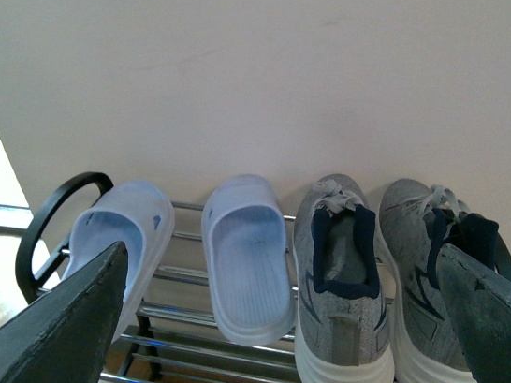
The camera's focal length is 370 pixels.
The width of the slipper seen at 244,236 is 88 millimeters.
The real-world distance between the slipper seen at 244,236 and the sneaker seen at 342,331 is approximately 209 millimeters.
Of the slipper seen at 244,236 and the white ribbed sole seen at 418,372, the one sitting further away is the slipper.
